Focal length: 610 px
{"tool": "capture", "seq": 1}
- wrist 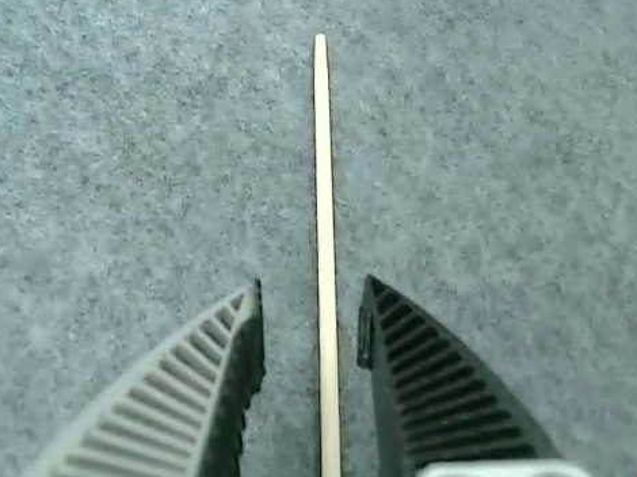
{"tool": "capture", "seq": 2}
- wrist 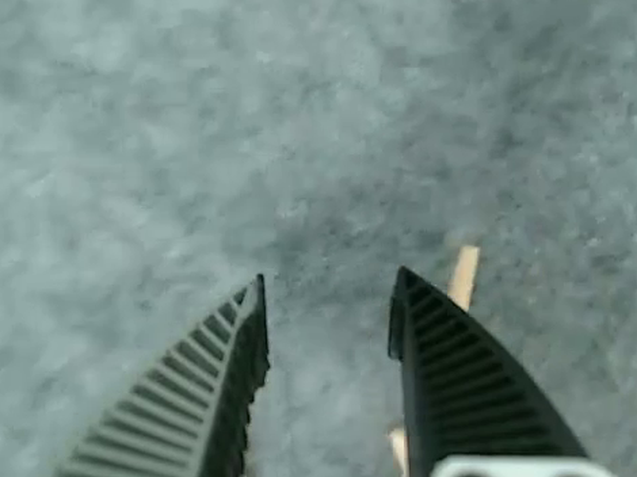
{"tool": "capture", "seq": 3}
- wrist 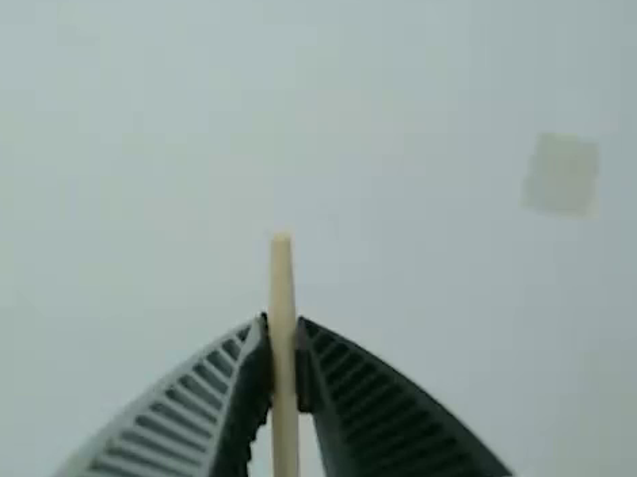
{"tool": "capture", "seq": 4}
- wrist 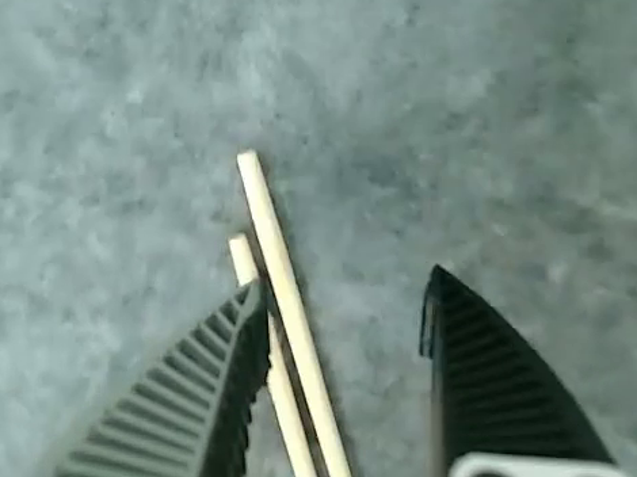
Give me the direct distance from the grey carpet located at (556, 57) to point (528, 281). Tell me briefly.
Estimated: 5.4 cm.
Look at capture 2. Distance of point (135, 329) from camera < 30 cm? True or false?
True.
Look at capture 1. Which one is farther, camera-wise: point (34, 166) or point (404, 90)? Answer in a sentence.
The farther one is point (404, 90).
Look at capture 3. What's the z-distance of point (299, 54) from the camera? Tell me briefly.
Depth: 46.2 cm.
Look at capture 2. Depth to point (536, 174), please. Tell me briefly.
Maybe 15.0 cm.
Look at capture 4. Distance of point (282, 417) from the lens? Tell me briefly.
Roughly 16.2 cm from the viewpoint.
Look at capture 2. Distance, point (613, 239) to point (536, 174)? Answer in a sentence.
My estimate is 2.8 cm.
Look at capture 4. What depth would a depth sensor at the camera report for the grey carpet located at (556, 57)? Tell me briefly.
About 13.5 cm.
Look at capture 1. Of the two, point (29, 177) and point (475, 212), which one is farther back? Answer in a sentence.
Point (475, 212) is the more distant one.
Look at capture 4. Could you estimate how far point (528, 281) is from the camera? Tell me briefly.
Approximately 15.3 cm.
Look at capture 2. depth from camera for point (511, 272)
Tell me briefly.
15.4 cm.
